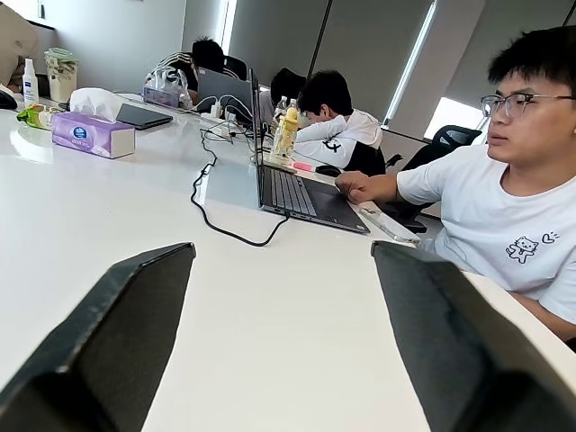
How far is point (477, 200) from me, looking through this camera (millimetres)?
704 millimetres
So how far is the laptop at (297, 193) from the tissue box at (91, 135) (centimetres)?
46.5 centimetres
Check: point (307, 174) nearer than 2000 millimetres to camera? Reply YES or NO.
YES
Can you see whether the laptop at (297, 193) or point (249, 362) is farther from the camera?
the laptop at (297, 193)
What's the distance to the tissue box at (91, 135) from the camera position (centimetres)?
56.4 centimetres
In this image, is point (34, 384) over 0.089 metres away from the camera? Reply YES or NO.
NO
